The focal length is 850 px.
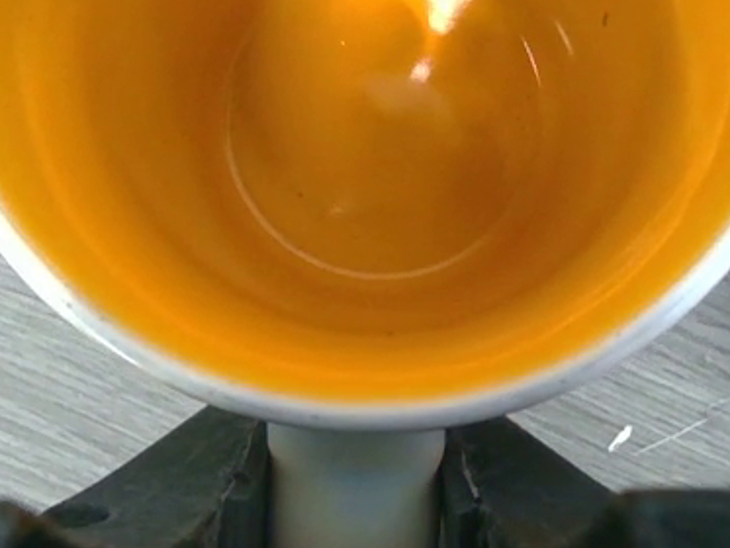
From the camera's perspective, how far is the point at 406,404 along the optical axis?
0.242ft

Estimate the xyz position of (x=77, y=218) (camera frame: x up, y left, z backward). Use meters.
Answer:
(0.006, 0.031, -0.091)

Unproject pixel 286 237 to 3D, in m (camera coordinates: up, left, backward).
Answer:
(0.007, 0.015, -0.164)

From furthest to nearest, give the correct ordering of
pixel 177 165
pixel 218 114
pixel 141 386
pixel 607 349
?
pixel 141 386, pixel 218 114, pixel 177 165, pixel 607 349

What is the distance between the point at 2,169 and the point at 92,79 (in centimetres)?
2.9

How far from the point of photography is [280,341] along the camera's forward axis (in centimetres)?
9.8

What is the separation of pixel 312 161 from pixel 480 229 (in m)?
0.035

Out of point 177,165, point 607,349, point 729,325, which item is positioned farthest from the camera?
point 729,325

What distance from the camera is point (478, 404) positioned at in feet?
0.243

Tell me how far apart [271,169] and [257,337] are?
73 mm

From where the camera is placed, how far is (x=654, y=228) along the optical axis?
8.8 cm

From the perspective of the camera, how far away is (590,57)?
128 mm

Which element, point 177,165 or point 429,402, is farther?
point 177,165

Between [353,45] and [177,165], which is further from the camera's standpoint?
[353,45]

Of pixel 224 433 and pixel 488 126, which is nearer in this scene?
pixel 224 433

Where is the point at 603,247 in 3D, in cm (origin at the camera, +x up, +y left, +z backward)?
(0.3, -2.9, -10.1)

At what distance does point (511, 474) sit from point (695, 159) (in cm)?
3.8

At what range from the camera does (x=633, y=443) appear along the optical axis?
0.220 metres

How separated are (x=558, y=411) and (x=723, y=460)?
44mm

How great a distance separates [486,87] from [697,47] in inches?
2.67

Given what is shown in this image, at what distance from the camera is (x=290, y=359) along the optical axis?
88 mm

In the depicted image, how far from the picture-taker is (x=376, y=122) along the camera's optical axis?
0.531 feet

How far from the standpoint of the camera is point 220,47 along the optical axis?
0.495 ft
